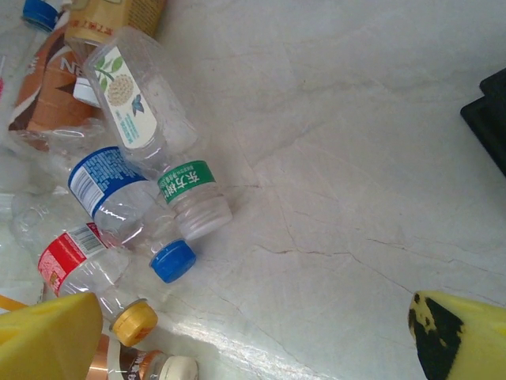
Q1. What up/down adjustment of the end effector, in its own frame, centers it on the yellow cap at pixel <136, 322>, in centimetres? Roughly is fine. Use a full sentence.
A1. In the gripper's own frame, the vertical correction needed to align with the yellow cap at pixel <136, 322> is 11 cm down.

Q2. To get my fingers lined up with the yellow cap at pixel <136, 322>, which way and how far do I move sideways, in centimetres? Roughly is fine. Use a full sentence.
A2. The left-right offset of the yellow cap at pixel <136, 322> with respect to the end effector is 8 cm to the left.

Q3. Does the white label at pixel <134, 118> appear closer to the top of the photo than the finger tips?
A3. Yes.

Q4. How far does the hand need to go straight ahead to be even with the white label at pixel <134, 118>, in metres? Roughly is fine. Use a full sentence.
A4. In the gripper's forward direction, the gap from the tips to the white label at pixel <134, 118> measures 0.15 m.

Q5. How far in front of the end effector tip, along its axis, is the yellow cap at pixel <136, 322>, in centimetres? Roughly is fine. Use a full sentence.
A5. The fingertips would come level with the yellow cap at pixel <136, 322> after a forward move of 9 cm.

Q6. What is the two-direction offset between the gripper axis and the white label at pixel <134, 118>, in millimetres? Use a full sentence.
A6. The sideways and vertical offset from the gripper's axis to the white label at pixel <134, 118> is 83 mm to the left and 22 mm up.

